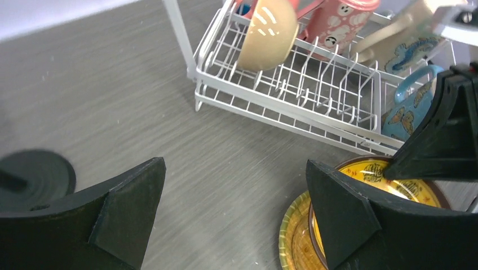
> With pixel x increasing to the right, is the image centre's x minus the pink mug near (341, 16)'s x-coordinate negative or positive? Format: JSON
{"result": "negative"}
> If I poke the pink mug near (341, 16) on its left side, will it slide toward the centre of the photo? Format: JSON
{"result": "no"}
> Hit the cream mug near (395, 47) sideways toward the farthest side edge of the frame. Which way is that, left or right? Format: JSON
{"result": "left"}
